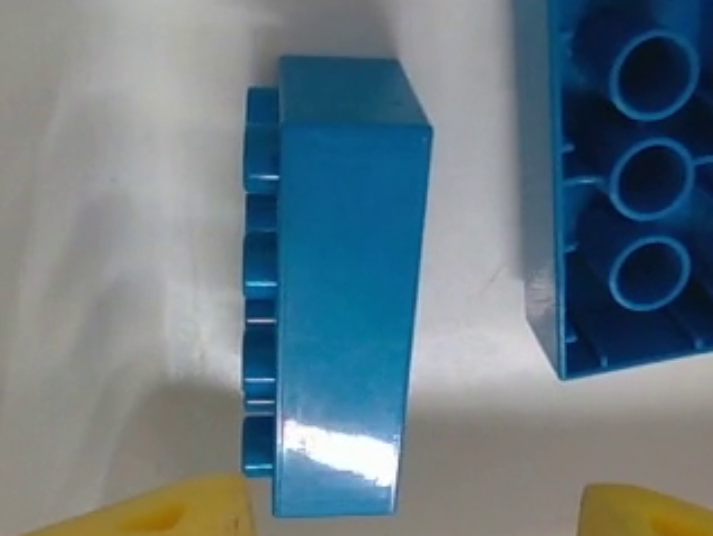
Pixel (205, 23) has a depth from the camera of 13.0 centimetres.
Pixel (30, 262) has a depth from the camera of 14.9 centimetres.
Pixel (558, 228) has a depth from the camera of 13.4 centimetres.
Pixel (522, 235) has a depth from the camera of 15.4 centimetres.
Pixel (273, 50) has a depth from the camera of 13.4 centimetres.
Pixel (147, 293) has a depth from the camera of 15.2 centimetres.
